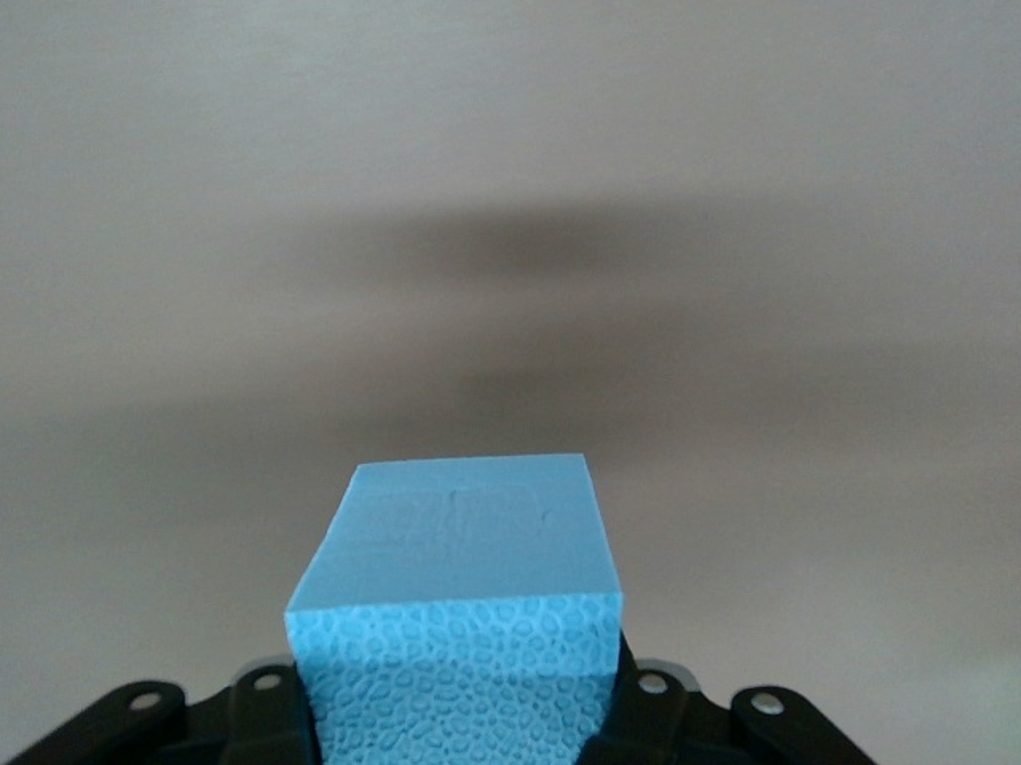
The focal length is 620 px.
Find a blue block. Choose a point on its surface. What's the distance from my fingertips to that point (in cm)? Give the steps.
Where the fingertips would meet: at (476, 622), depth ≈ 16.4 cm
Blue block: at (452, 617), depth ≈ 11.4 cm
Forward = object depth - fingertip depth = 11.4 - 16.4 = -5.0 cm
Right of the fingertips ≈ -0.1 cm
Down from the fingertips ≈ -2.0 cm
Straight-line distance = √(forward² + right² + down²) = √((-5.0)² + (-0.1)² + (-2.0)²) = 5.4 cm
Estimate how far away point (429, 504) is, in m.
0.15
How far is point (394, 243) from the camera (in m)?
0.27
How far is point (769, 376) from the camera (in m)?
0.31
